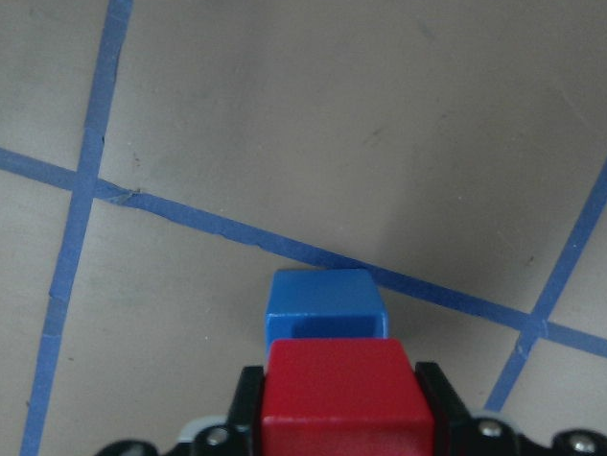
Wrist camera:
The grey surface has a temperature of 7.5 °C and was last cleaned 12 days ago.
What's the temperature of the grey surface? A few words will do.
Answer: 7.5 °C
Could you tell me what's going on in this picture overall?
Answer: The camera looks down at a plain grey surface marked with crossing strips of blue tape. A red block is close to the camera at the bottom edge, between the dark parts of a gripper. A blue block is just beyond it, partly hidden by the red one.
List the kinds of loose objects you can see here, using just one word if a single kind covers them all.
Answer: Blocks
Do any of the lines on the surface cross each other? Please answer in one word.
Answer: Yes
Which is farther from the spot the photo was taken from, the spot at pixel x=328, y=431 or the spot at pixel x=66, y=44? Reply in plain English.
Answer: Depth comparison of the spot at pixel x=328, y=431 and the spot at pixel x=66, y=44: the farther is the spot at pixel x=66, y=44.
